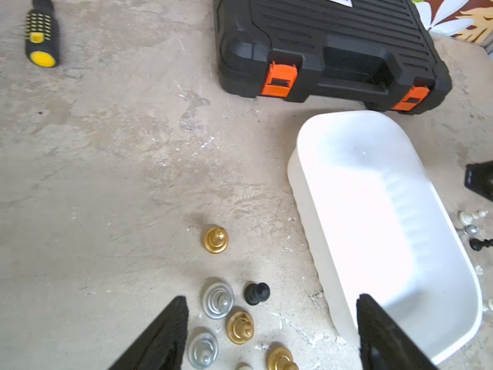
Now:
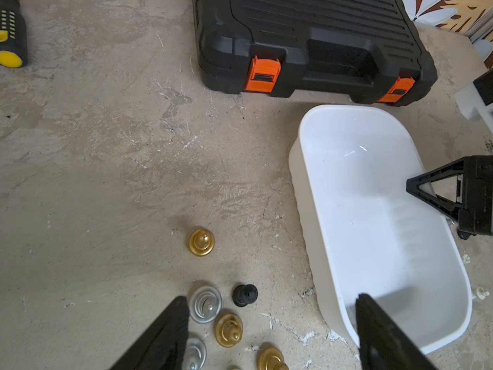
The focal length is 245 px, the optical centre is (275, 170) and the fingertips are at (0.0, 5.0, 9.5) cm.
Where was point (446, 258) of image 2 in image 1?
[456, 267]
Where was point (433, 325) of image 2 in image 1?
[440, 332]
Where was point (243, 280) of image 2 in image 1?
[254, 279]
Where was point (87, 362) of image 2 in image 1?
[105, 350]
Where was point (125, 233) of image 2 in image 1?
[144, 227]
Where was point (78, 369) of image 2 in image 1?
[96, 355]
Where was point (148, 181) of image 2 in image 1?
[167, 179]
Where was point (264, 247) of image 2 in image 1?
[276, 247]
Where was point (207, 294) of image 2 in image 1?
[221, 290]
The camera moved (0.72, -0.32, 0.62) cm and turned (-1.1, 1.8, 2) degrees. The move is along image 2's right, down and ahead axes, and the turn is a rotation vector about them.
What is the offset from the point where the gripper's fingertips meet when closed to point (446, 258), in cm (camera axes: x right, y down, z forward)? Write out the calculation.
In image 1: (456, 267)
Lens distortion: small
Without the rotation = (456, 267) rotated by (1.1, -1.8, -2) degrees = (446, 253)
Parallax in y = 253 - 258 = -5 px, too small to triangulate
Estimated depth ≈ 27.4 cm
Right of the camera ≈ 19.1 cm
Down from the camera ≈ 9.2 cm
Offset = (right, down, depth) - fingertips = (19.1, 9.2, 27.4) - (0.0, 5.0, 9.5) = (19.1, 4.2, 17.9) cm
Would closing now pinch that exact spot? no
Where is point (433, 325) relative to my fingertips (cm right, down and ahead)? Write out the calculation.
In image 1: (440, 332)
Lens distortion: small
Without the rotation = (440, 332) rotated by (1.1, -1.8, -2) degrees = (432, 317)
Parallax in y = 317 - 325 = -8 px, too small to triangulate
Estimated depth ≈ 24.5 cm
Right of the camera ≈ 15.8 cm
Down from the camera ≈ 14.5 cm
Offset = (right, down, depth) - fingertips = (15.8, 14.5, 24.5) - (0.0, 5.0, 9.5) = (15.8, 9.5, 15.0) cm
Would closing now pinch that exact spot? no
